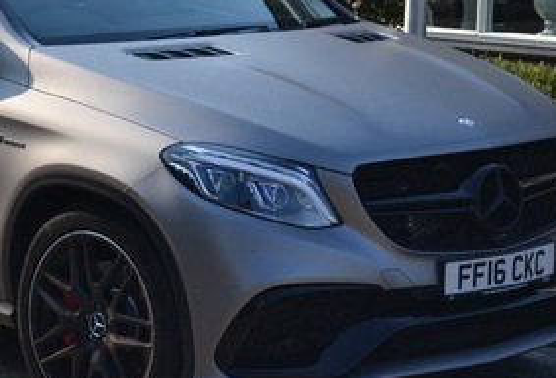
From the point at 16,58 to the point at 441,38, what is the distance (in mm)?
10627

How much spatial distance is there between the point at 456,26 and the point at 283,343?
37.3 ft

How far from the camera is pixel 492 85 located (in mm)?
6901

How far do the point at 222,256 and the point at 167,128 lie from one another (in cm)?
50

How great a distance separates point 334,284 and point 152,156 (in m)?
0.71

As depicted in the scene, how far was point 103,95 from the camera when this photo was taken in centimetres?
636

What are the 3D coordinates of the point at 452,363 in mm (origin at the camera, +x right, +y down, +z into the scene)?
(565, 563, 6239)

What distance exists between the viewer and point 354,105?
250 inches

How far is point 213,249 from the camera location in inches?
232

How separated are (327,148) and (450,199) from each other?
1.57 ft

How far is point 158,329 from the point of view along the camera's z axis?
6.06 meters

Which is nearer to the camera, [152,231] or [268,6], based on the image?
[152,231]

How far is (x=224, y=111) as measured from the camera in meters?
6.14

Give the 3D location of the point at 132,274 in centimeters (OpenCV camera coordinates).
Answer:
(-47, 28, 616)

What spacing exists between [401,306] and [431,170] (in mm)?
467

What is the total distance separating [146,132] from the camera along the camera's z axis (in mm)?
6151

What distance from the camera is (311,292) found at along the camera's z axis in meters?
5.92

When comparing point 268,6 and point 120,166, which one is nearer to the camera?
point 120,166

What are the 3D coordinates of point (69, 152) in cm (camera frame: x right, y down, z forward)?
(-69, -12, 632)

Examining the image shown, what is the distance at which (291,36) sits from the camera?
23.5 ft
